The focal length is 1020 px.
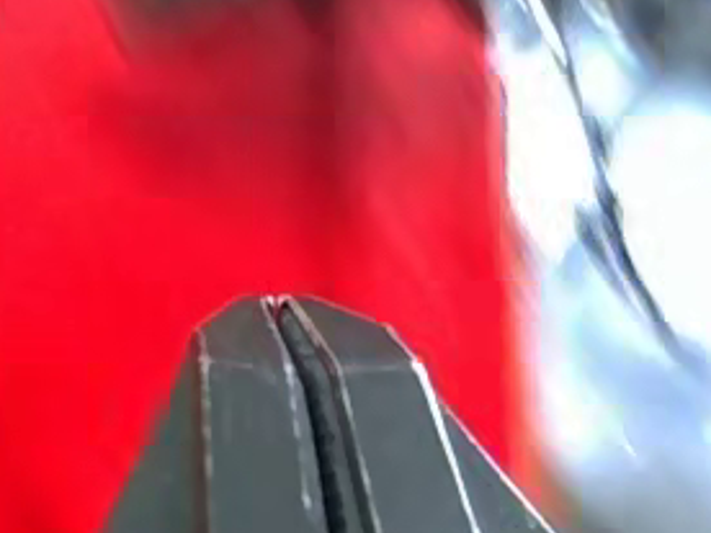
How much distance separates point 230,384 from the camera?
7.3 centimetres

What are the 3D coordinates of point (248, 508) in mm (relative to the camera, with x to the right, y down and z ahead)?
(-7, 15, 64)

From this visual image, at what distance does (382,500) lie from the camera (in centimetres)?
6.8

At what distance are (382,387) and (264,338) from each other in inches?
0.42

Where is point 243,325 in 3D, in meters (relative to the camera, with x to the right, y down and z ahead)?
(-0.010, 0.005, 0.085)

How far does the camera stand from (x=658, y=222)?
25.0 cm

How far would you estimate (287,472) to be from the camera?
0.223 feet

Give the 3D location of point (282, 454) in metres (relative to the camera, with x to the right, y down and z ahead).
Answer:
(-0.005, 0.013, 0.069)

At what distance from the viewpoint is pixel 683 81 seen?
27.2 centimetres

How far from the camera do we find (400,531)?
67 mm

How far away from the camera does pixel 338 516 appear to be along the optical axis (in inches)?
2.71

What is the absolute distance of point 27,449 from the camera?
0.161 metres

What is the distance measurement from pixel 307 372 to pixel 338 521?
13mm

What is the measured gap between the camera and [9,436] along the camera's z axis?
16.2cm
